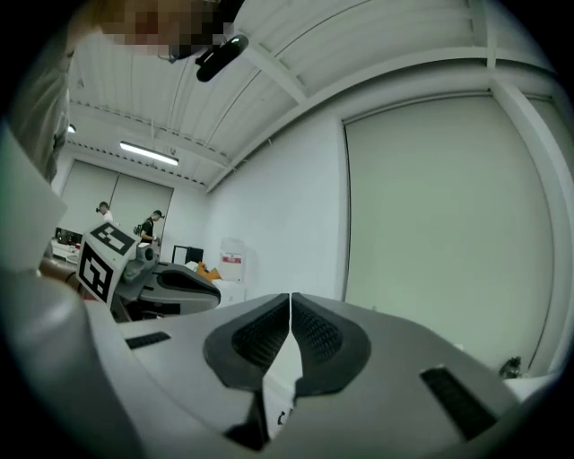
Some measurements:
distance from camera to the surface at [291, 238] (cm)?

108.9cm

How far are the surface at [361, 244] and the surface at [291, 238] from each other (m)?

0.534m

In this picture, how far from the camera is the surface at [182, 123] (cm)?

143.7cm

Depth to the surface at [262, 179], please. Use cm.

163.8cm

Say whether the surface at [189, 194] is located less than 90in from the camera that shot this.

No

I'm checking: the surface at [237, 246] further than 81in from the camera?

No

